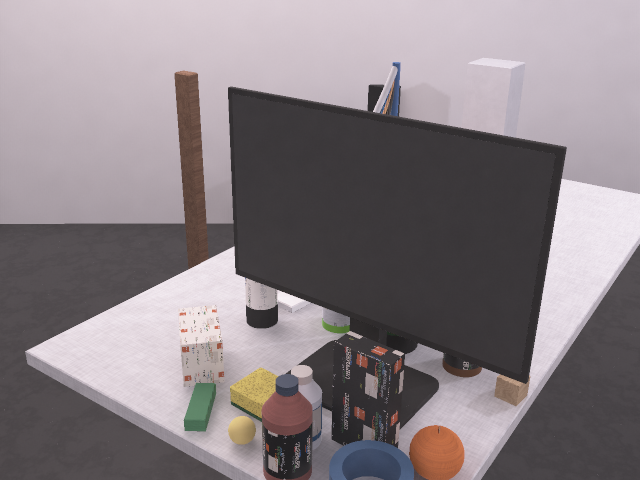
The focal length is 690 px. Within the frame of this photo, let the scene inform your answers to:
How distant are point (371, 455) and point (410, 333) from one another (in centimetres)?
19.1

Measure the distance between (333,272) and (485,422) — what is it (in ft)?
1.06

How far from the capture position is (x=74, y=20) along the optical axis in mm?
3230

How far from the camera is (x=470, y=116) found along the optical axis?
2938mm

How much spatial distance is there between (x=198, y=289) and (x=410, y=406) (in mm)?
553

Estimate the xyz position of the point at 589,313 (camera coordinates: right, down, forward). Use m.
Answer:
(0.539, 0.147, 1.375)

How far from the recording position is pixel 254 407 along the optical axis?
1.04 meters

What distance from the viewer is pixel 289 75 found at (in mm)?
3372

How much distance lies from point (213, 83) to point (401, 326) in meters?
2.59

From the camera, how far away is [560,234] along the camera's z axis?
1707 millimetres

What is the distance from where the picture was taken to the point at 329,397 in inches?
42.49

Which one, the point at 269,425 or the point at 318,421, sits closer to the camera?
the point at 269,425

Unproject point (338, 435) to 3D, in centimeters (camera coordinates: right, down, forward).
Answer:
(2.7, 28.2, 99.1)

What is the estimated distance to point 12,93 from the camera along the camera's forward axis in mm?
3356

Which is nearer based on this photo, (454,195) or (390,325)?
(454,195)

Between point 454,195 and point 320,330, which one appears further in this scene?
point 320,330

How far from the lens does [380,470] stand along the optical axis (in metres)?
0.93
